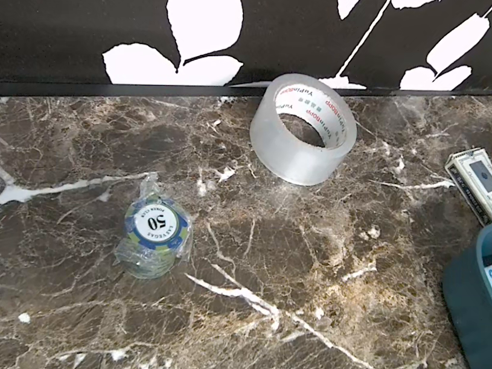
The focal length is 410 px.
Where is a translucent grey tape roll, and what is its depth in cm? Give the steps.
Position in the image: (297, 95)
Opposite edges: (268, 168), (332, 90)
Apparent span = sqrt((332 - 268)**2 + (168 - 90)**2) = 101 px
Real span ~ 10.5 cm
Depth = focal length * real span / apparent span = 410 * 10.5 / 101 = 42.6 cm
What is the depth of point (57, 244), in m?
0.28
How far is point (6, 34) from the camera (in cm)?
32.1
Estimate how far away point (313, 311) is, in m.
0.34
